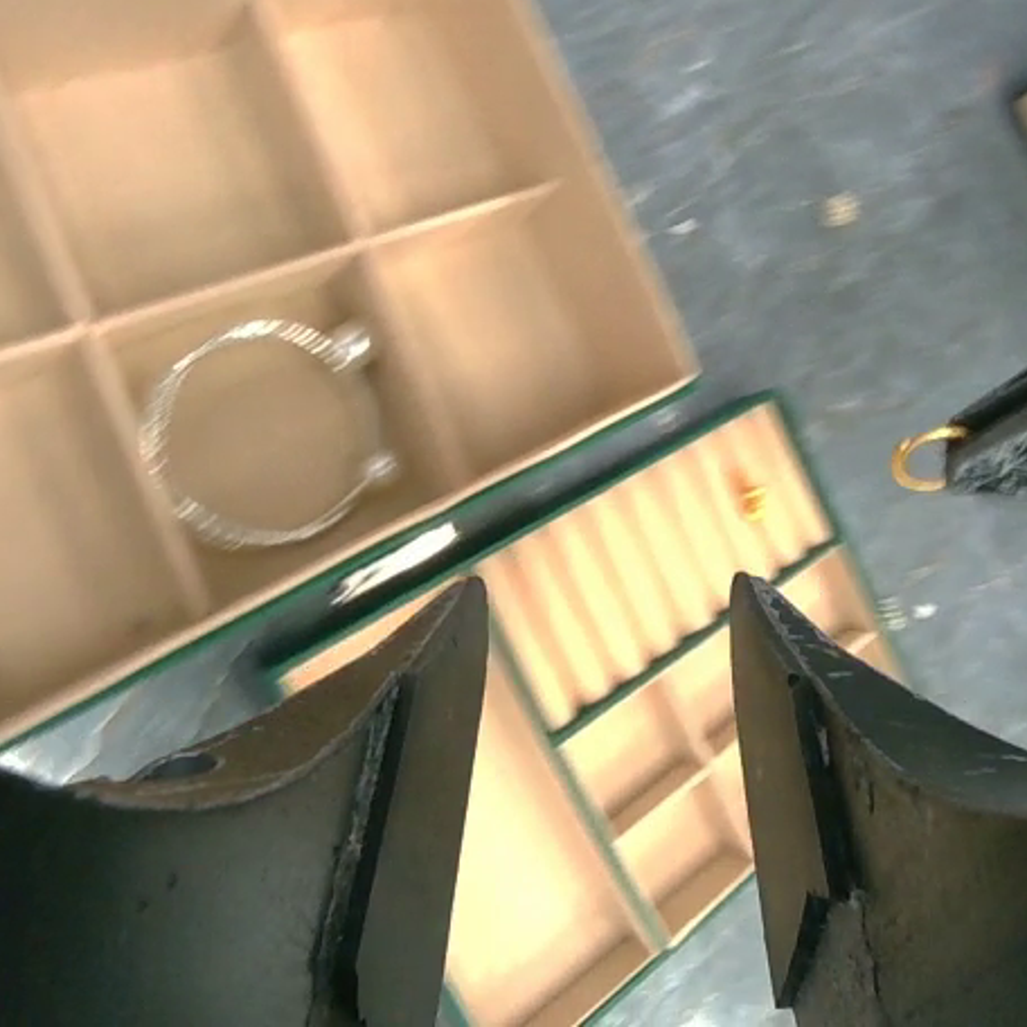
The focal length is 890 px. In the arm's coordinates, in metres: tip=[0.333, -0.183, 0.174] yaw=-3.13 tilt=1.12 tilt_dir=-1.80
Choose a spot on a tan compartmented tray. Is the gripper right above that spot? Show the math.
Tan compartmented tray: pixel (600, 852)
Going straight down, the gripper lands at: (397, 624)
Offset right in the picture ≈ 0.069 m
Offset up in the picture ≈ -0.076 m
Picture right, in the arm's axes = (cos(yaw), sin(yaw)) = (cos(-3.13), sin(-3.13)) = (-1.000, -0.012)
Picture up, in the arm's axes = (-sin(yaw), cos(yaw)) = (0.012, -1.000)
Move = offset right · picture right + offset up · picture up = 0.069 · (-1.000, -0.012) + (-0.076) · (0.012, -1.000) = (-0.070, 0.075) m
Target = tip + move = (0.333, -0.183) + (-0.070, 0.075) = (0.263, -0.108) m
Length of the move = √((-0.070)² + 0.075²) = 0.103 m
Lined up (within 0.02 m)? 0.103 ≥ 0.02, so no
